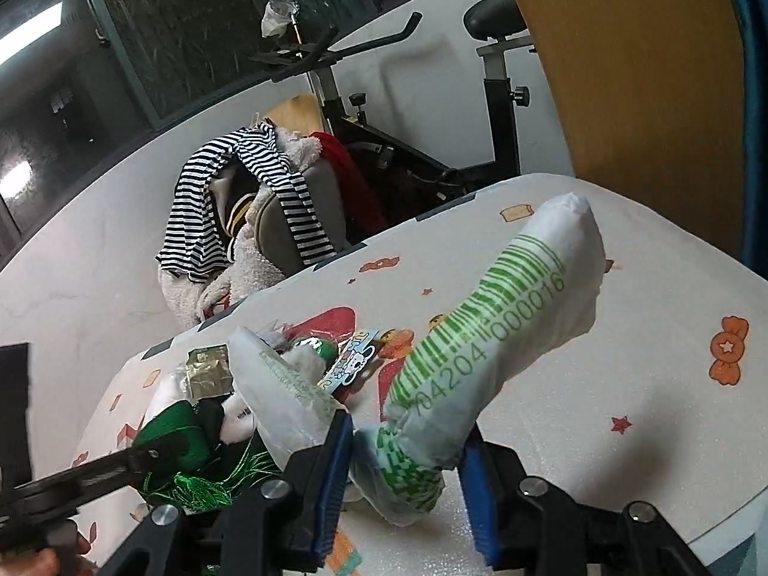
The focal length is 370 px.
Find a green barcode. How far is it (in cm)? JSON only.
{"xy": [499, 328], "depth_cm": 9.2}
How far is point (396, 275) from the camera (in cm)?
43.1
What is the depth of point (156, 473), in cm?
21.5
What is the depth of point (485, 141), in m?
1.106
